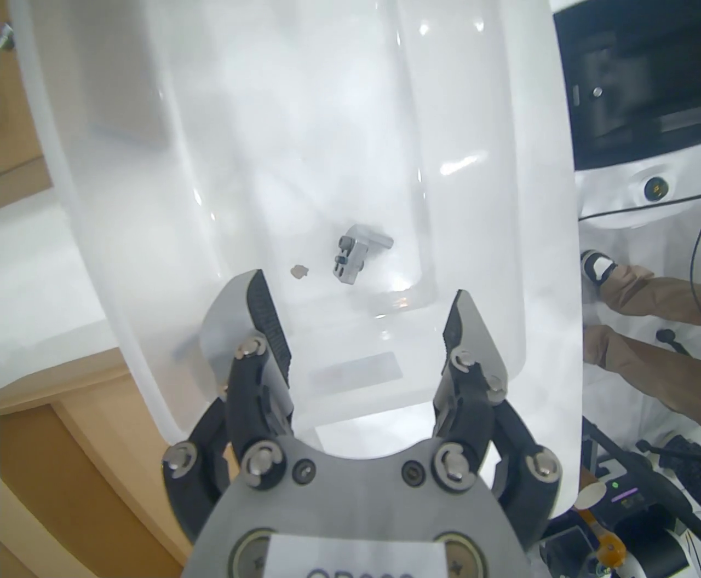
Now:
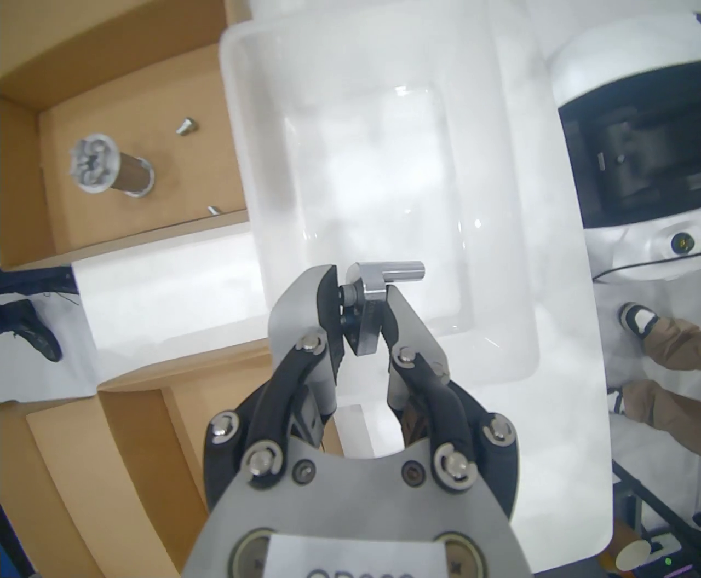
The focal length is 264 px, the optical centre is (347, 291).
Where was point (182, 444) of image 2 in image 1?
[90, 463]
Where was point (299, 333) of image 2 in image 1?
moved
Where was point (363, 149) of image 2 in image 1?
[272, 46]
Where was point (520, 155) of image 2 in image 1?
[498, 60]
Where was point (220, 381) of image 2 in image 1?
[116, 391]
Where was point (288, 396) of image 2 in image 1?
on the gripper
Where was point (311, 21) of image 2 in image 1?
out of view
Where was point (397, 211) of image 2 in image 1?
[329, 143]
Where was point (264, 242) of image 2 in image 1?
[93, 200]
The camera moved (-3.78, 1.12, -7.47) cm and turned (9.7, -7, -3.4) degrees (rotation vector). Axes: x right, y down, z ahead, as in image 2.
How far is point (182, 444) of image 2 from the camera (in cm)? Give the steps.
In image 1: (90, 463)
Lens distortion: too large to triangulate
Estimated depth ≈ 32.1 cm
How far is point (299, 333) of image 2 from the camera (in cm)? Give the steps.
In image 1: it moved, so can't triangulate
Estimated depth ≈ 10.3 cm
